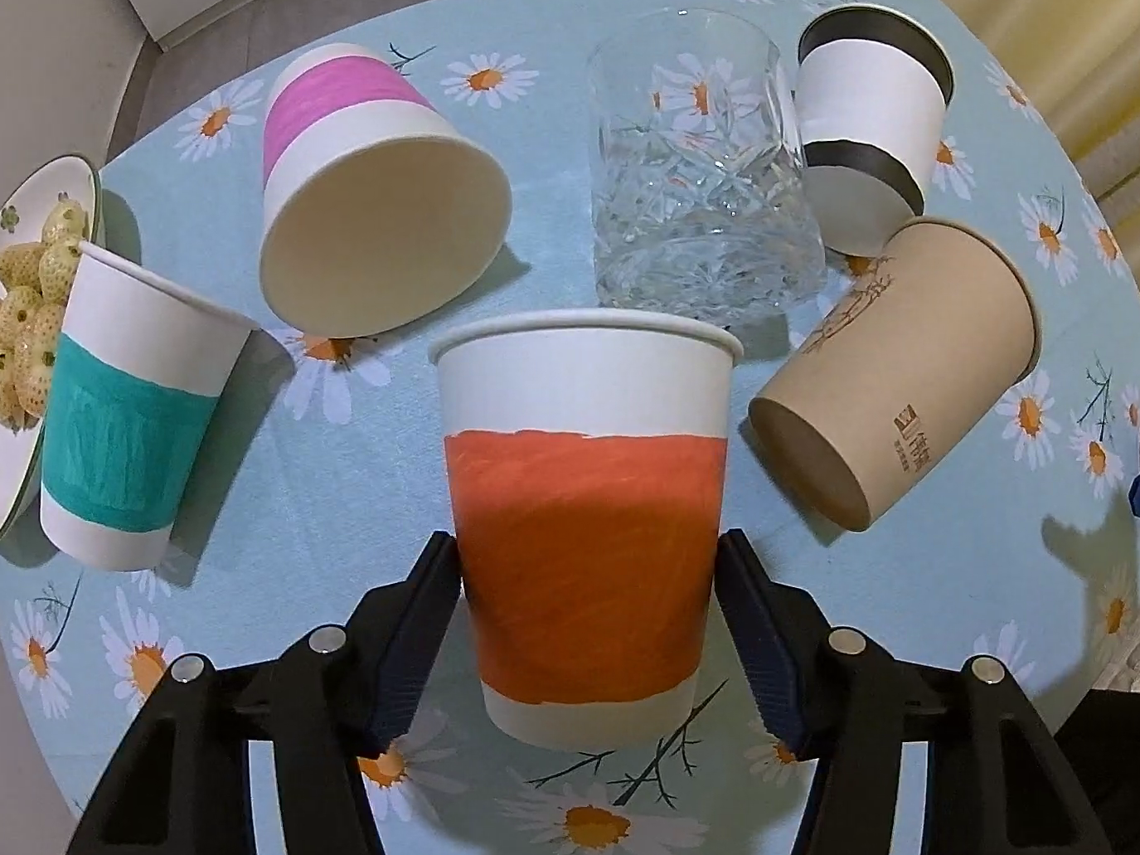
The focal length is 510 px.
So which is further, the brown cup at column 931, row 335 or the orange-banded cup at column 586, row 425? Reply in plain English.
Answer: The brown cup is further.
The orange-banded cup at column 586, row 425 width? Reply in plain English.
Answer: Maybe 5.5 cm.
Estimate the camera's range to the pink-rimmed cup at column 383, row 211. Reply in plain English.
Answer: The camera is 11.5 cm from the pink-rimmed cup at column 383, row 211.
